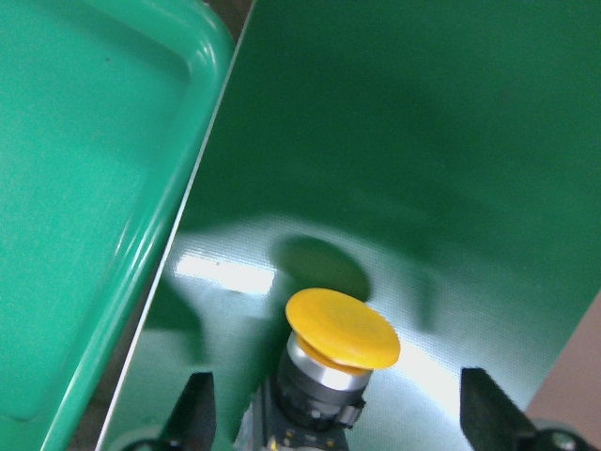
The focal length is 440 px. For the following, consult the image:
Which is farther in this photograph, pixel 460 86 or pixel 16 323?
pixel 16 323

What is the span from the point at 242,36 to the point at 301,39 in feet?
0.06

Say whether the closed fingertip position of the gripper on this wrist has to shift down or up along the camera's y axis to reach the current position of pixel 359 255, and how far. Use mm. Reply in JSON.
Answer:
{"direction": "up", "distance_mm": 48}

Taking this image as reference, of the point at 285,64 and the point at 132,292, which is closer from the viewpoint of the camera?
the point at 285,64

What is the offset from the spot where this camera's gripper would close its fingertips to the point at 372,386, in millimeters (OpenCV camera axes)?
(15, 3, 4)

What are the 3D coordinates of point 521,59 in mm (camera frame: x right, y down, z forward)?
(67, -51, 134)

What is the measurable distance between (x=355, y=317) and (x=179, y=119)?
11.4 cm

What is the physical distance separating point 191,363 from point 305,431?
0.05 meters

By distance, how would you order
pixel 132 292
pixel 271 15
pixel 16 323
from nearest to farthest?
pixel 271 15 < pixel 132 292 < pixel 16 323

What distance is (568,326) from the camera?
0.533ft

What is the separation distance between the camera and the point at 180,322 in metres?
0.15

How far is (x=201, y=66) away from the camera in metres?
0.17

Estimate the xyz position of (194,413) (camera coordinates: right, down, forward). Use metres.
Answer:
(-0.030, 0.053, 0.122)

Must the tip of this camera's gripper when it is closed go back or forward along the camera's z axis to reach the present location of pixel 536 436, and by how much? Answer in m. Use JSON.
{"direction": "back", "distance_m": 0.054}

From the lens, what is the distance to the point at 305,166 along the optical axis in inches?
5.45

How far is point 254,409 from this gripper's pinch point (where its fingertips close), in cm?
3.0

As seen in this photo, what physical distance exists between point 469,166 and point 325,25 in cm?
6.4

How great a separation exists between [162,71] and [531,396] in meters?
0.20

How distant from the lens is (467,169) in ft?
0.47

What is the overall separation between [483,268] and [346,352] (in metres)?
0.06

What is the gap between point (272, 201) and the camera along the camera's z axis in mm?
141

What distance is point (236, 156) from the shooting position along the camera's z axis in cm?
13.6

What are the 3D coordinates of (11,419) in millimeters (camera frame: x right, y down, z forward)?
(-155, 103, 230)

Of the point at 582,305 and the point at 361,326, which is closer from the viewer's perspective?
the point at 361,326

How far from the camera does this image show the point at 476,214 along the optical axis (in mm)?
148

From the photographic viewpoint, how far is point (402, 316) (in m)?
0.16

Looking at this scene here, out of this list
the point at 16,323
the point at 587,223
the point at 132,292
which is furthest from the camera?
the point at 16,323
